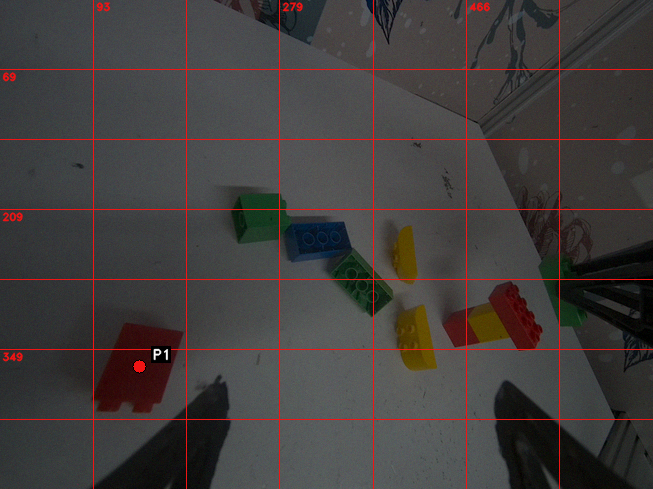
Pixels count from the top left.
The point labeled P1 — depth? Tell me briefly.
Its depth is about 15.8cm.

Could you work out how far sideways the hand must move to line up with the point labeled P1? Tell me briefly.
12.6cm left, more or less.

